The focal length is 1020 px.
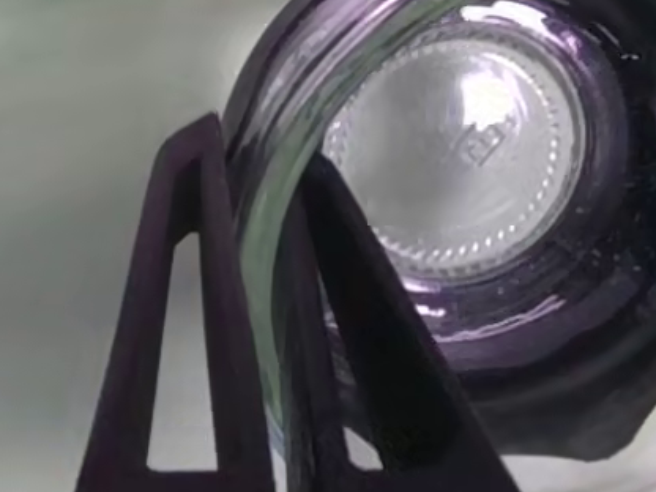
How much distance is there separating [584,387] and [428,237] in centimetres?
2.8

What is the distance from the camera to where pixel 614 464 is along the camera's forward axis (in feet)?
0.467

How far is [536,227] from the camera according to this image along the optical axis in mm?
144

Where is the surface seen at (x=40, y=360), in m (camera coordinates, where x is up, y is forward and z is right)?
(-0.021, 0.186, -0.054)

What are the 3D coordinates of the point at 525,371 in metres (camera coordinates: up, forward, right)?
(-0.016, 0.141, 0.025)

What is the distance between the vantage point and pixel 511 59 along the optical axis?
13.9cm

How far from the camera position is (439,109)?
13.9 cm

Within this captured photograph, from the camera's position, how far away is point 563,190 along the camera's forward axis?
143mm

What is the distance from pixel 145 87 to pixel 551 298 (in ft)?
0.284

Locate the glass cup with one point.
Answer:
[574, 234]

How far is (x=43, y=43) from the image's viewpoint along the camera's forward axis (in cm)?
18.5

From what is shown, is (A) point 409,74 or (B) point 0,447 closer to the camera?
(A) point 409,74

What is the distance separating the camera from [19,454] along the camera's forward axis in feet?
0.609

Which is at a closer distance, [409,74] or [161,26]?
[409,74]

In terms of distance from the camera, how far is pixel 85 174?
0.614ft

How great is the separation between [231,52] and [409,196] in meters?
0.066

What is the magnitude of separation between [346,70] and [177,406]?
0.100 metres
